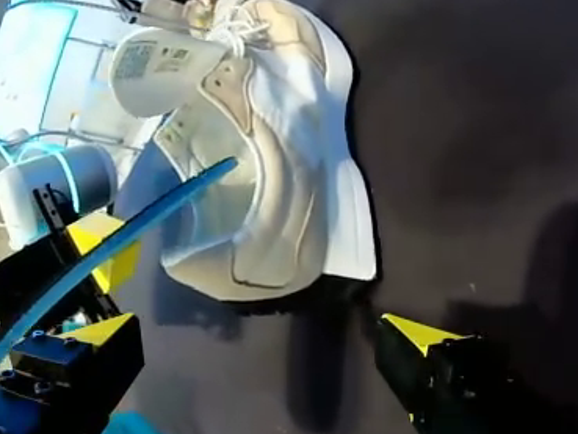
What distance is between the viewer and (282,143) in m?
0.18

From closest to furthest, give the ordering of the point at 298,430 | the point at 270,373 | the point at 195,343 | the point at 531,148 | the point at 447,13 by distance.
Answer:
the point at 531,148 → the point at 447,13 → the point at 298,430 → the point at 270,373 → the point at 195,343

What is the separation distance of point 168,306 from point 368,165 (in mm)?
390

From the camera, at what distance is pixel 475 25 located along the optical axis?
159 millimetres

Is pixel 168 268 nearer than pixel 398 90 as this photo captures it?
Yes

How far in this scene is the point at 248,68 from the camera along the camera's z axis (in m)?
0.19

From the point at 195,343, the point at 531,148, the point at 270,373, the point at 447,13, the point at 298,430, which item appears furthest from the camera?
the point at 195,343

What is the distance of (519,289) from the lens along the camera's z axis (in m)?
0.13

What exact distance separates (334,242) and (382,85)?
4.61 inches

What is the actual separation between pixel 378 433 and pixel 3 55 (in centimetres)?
230.3

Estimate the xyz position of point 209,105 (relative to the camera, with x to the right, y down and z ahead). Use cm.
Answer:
(-6.1, -8.6, 24.0)

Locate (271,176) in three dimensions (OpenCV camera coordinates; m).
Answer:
(-0.009, -0.021, 0.172)

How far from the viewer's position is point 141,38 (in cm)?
16.1

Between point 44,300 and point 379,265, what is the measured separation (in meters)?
0.18

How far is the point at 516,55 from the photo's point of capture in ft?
0.46

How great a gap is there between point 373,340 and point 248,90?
0.17 metres

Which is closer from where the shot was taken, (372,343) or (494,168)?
(494,168)

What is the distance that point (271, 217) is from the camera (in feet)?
0.55

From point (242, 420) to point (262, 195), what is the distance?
25.3cm

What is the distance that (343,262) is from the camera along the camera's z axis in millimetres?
194

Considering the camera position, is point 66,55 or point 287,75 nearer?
point 287,75

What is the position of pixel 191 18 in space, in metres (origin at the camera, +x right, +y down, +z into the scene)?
(-0.711, -1.498, 2.095)

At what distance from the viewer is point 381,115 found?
21.7 centimetres
